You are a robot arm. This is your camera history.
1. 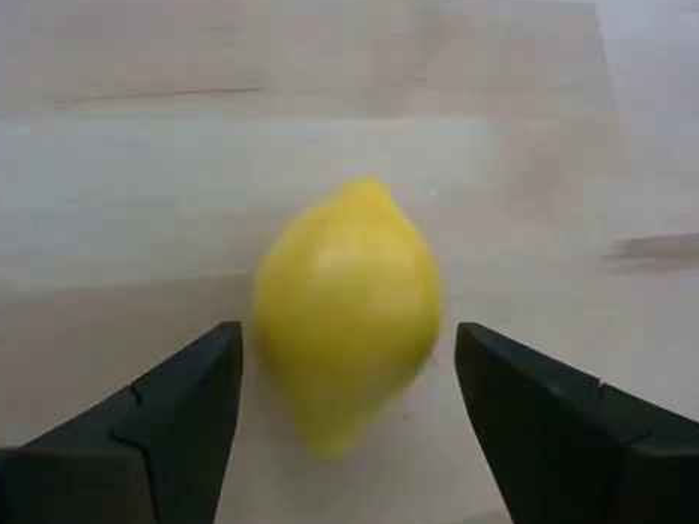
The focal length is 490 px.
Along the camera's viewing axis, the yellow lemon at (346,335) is ten centimetres out.
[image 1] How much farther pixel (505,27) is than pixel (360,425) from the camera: six centimetres.
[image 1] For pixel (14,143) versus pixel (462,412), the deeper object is pixel (462,412).
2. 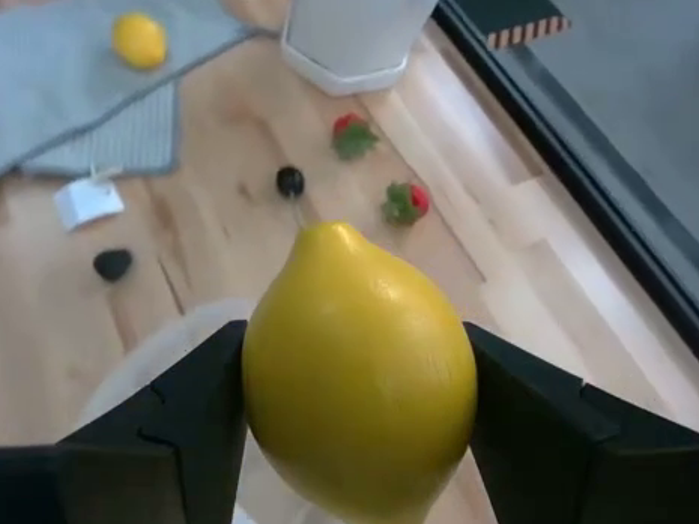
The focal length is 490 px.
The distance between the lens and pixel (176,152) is forty centimetres.
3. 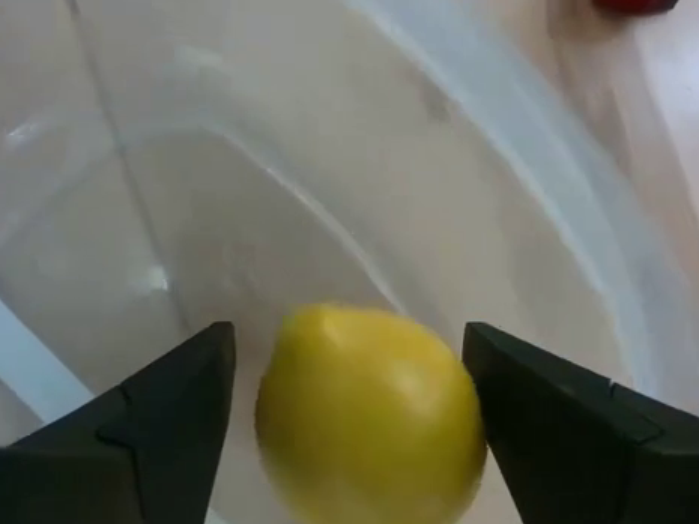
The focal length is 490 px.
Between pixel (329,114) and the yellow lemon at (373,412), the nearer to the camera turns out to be the yellow lemon at (373,412).
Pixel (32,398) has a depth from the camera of eleven centimetres.
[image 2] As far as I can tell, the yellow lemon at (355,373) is eight centimetres from the camera.
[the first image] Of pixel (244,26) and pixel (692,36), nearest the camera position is pixel (244,26).
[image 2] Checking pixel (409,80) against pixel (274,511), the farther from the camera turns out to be pixel (409,80).
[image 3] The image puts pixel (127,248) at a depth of twelve centimetres.
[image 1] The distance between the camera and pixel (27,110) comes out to twelve centimetres.
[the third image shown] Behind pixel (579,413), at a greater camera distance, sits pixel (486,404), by three centimetres.
